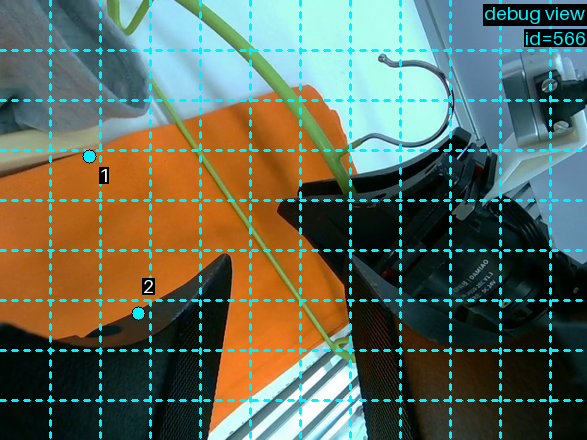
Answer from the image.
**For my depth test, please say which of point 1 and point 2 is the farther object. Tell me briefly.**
Point 1, I'd say.

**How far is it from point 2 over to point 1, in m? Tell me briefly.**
It comes to 0.204 meters.

